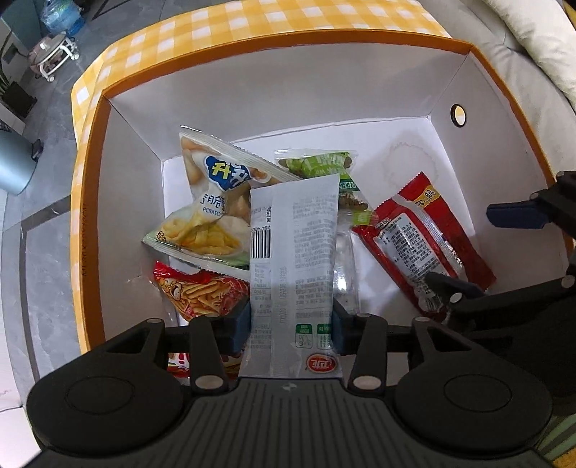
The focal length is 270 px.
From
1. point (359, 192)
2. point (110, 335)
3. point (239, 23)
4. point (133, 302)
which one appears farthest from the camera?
point (239, 23)

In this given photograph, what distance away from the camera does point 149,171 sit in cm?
20.6

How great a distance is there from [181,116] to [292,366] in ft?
0.636

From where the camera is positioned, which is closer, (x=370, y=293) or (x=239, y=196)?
(x=239, y=196)

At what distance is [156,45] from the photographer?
290mm

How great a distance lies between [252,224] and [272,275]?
3.4cm

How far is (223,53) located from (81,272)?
15.5 cm

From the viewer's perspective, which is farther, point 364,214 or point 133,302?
point 364,214

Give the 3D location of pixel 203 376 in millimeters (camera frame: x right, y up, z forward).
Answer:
(-23, -36, 63)

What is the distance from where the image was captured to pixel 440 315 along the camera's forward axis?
0.629ft

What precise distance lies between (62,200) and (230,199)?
926mm

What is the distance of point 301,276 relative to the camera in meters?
0.141

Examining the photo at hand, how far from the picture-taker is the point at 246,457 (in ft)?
0.124

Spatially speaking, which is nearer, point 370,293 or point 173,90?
point 173,90

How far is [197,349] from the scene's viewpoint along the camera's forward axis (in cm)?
7.6

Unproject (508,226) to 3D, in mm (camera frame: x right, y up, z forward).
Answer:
(151, 10, 140)

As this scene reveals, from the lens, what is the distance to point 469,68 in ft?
0.510

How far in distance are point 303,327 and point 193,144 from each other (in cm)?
14.7

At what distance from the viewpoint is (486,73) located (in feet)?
0.460

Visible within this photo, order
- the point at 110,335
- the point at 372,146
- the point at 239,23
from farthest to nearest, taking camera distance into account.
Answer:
the point at 239,23
the point at 372,146
the point at 110,335

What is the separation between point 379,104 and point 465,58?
0.324 feet

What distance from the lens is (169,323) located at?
185mm

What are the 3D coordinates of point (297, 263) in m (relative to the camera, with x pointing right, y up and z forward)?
(0.004, -0.012, 0.143)
